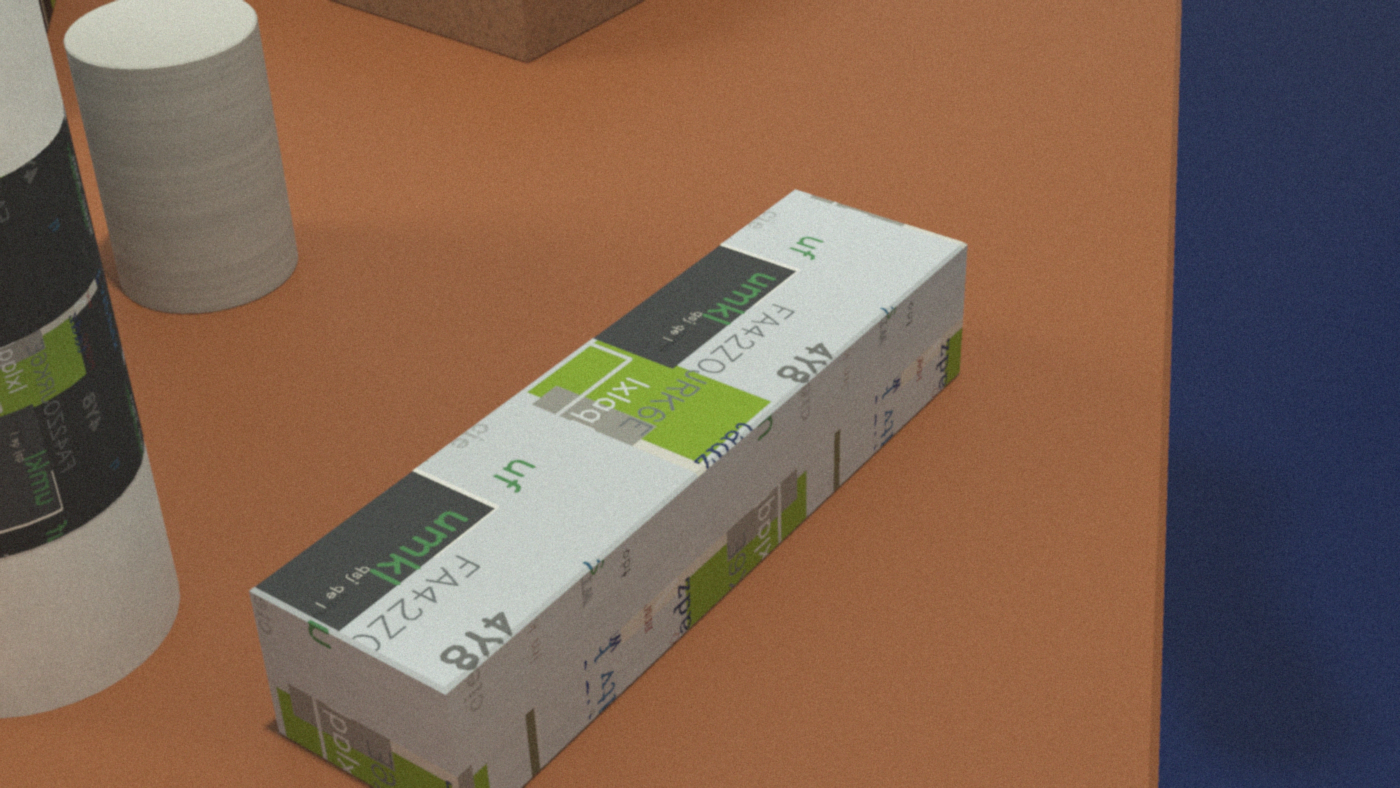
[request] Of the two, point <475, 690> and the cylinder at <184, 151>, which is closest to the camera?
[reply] point <475, 690>
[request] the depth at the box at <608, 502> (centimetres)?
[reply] 37.2 cm
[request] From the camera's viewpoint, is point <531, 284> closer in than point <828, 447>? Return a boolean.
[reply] false
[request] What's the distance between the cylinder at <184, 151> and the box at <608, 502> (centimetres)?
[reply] 17.6 cm
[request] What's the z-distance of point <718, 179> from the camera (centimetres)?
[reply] 55.9 cm
